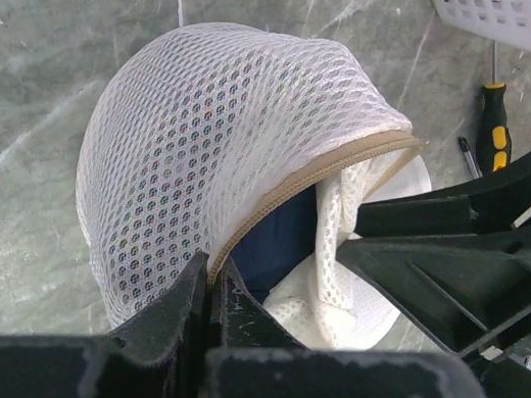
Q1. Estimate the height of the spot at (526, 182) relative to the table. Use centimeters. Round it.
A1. ~12 centimeters

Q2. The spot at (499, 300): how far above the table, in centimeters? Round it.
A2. ~14 centimeters

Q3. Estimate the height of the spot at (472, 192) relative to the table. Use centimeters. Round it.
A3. ~10 centimeters

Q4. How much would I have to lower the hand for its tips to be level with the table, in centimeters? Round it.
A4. ~11 centimeters

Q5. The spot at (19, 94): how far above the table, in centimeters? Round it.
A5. ~0 centimeters

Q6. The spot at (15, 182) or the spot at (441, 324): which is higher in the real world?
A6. the spot at (441, 324)

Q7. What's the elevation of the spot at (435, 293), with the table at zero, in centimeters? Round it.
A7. ~11 centimeters

